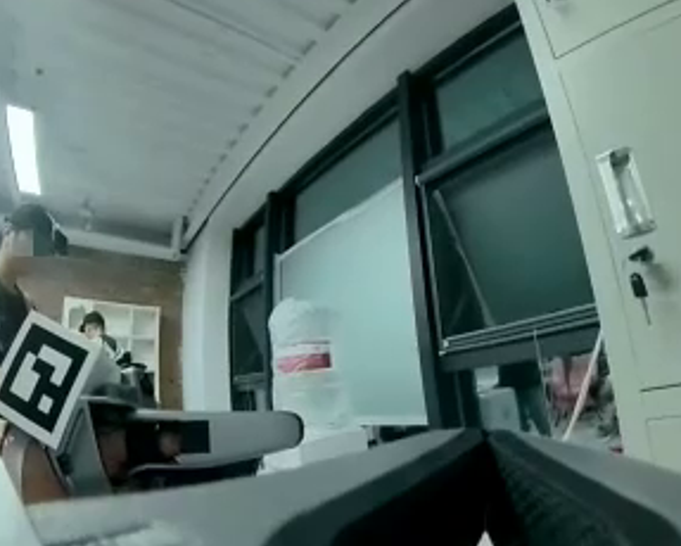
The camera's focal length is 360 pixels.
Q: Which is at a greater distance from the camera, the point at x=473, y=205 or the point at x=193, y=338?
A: The point at x=193, y=338
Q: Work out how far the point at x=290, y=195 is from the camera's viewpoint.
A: 3.15 meters
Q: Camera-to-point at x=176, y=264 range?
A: 4.55 meters
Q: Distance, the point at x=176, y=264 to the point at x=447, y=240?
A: 3.87 meters
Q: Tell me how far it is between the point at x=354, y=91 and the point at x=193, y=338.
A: 2.93 meters
